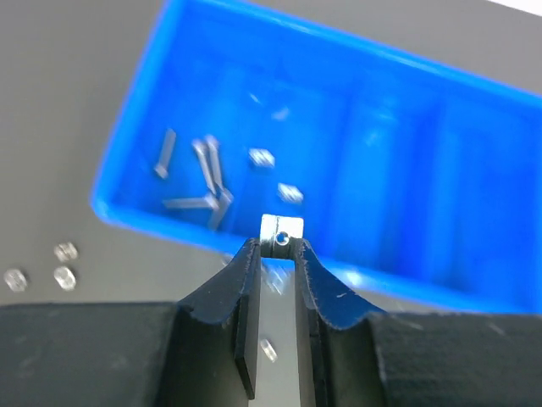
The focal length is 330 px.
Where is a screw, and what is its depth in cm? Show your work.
Position in the image: (161, 169)
Edge pixels: (159, 176), (170, 128)
Apparent size = √((170 - 159)² + (176 - 128)²) = 49 px
Real size ≈ 4.7 cm
Distance from the camera = focal length · real size / apparent size = 330 · 4.7 / 49 = 31.7 cm
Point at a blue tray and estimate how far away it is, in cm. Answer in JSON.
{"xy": [409, 153], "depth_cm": 34.8}
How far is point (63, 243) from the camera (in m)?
0.289
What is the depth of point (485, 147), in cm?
35.1
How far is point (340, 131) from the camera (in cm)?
34.3
